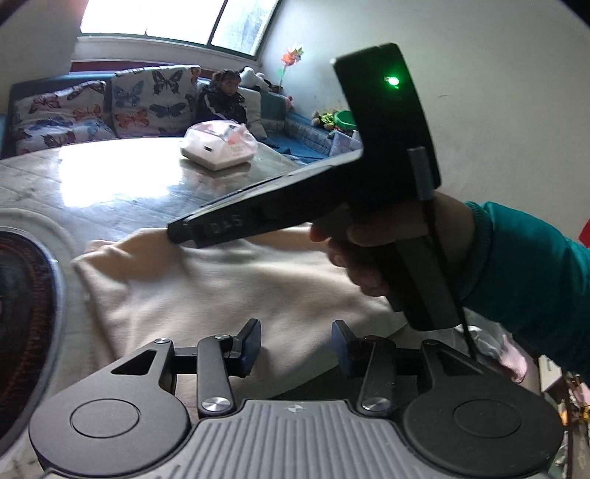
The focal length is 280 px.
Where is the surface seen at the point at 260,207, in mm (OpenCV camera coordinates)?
(-17, -25, 127)

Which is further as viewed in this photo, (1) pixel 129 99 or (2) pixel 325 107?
(2) pixel 325 107

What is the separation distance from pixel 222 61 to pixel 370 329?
2.978 m

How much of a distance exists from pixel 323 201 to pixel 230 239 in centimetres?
5.3

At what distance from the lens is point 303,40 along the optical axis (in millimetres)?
2087

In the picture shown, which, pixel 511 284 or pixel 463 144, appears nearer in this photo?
pixel 511 284

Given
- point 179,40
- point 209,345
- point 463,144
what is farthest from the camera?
point 179,40

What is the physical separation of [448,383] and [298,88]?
9.164ft

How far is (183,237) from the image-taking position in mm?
193

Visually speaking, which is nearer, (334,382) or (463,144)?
(334,382)

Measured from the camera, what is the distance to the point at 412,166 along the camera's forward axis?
10.6 centimetres

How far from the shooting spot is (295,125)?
7.188 ft

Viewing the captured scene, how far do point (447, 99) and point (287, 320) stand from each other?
84.50 inches

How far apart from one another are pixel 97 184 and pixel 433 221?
358 mm

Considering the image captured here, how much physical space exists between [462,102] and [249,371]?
2.196m

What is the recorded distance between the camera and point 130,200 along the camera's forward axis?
269 millimetres

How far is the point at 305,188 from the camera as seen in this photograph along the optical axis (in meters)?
0.121

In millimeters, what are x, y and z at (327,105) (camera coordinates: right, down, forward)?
(273, -1378, 2170)

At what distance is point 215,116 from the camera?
148.3 cm

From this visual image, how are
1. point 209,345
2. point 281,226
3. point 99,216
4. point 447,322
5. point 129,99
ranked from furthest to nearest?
point 129,99 → point 99,216 → point 447,322 → point 281,226 → point 209,345

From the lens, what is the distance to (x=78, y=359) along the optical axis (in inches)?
4.81

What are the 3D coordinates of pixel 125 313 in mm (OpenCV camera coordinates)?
(-105, 33, 142)

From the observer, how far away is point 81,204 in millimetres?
231
